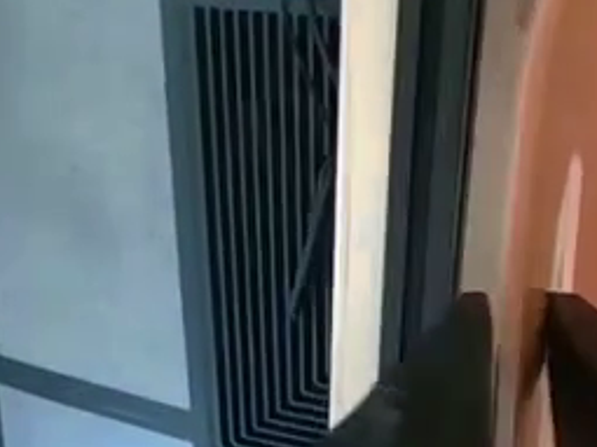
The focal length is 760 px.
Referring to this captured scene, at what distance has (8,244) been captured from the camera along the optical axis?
5.095 ft

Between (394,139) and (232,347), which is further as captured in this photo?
(232,347)

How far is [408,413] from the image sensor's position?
2.72 inches

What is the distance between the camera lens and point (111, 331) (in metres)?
1.514

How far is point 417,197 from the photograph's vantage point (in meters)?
0.222

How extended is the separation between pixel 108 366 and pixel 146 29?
659 mm

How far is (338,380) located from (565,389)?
0.185 meters

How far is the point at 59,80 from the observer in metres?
1.366

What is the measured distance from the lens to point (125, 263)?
1442 millimetres

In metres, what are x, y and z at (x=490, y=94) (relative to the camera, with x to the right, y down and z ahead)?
(0.055, -0.037, 0.209)

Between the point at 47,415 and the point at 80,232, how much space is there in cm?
44.0

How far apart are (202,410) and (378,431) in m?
0.699

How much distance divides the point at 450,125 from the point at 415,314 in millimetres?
62

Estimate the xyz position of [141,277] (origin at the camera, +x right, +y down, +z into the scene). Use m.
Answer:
(-0.269, 0.094, 1.436)

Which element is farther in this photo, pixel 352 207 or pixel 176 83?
pixel 176 83

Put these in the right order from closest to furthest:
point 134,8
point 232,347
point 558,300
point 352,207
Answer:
point 558,300
point 352,207
point 232,347
point 134,8

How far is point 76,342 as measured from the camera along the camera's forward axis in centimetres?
156.4

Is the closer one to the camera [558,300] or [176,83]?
[558,300]

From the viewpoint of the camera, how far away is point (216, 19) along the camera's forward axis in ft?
1.999

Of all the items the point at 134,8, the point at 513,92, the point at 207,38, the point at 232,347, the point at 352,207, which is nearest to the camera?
the point at 513,92

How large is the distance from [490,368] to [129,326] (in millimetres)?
1455

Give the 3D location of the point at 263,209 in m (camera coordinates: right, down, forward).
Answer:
(-0.027, -0.012, 0.671)

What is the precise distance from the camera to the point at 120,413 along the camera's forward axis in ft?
5.178
